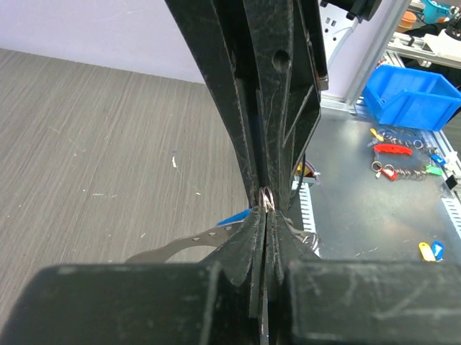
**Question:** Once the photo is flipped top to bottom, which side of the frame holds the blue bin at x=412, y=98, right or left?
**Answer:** Right

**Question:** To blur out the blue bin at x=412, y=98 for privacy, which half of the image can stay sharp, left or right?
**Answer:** Left

